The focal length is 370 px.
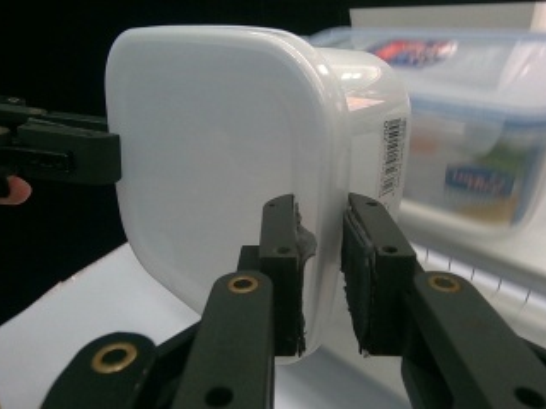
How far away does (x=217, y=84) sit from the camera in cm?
12.2

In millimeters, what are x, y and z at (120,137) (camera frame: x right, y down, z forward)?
(-71, -31, 175)

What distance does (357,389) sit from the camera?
13.07 inches

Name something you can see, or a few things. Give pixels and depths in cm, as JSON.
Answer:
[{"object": "container", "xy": [234, 145], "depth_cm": 12.6}]

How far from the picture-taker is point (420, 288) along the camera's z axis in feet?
0.216

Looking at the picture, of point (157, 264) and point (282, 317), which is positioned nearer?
point (282, 317)

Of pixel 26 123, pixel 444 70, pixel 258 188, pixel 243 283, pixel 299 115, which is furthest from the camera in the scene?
pixel 444 70

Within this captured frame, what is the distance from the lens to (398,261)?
72 millimetres

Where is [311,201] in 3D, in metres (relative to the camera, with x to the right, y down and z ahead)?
(0.010, -0.001, 0.100)

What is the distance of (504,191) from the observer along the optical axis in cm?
16.5

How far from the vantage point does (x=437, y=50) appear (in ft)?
0.703

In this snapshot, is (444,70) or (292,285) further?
(444,70)

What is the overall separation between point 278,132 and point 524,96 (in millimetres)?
123

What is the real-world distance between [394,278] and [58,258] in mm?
1314

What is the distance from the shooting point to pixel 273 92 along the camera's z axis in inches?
3.95

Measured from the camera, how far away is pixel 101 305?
475 millimetres

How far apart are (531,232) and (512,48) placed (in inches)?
4.26

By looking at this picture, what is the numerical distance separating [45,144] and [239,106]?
9.8cm
